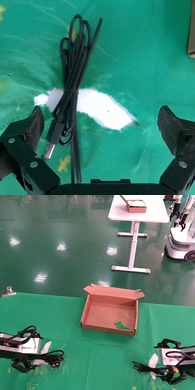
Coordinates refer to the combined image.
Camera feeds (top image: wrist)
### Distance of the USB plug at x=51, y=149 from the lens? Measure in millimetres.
Around 164 millimetres.

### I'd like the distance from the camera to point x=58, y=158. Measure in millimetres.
Close to 172 millimetres.

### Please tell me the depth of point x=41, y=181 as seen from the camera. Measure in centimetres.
Maybe 7.3 centimetres.

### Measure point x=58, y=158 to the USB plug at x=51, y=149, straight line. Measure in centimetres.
Approximately 1.5 centimetres.

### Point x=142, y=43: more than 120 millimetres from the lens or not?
Yes.

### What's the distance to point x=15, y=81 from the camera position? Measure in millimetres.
Roughly 161 millimetres.

